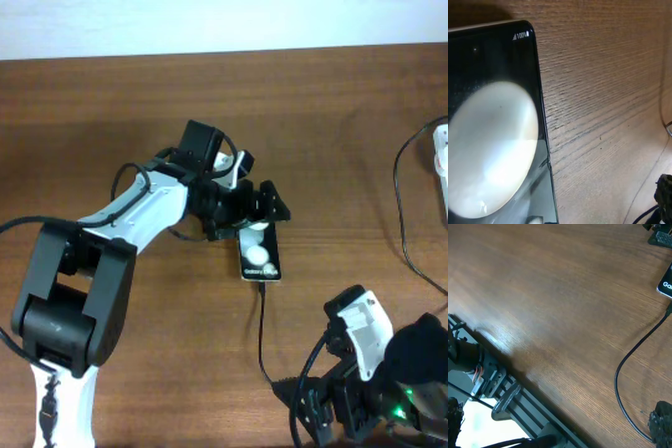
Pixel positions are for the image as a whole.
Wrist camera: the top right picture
In the eye-in-hand camera, the up/down gap between the gripper's aim and the phone @ (461, 125) is 36 millimetres up.
Lining my fingers up with the phone @ (461, 125) takes a sideways move of 37 millimetres to the left.
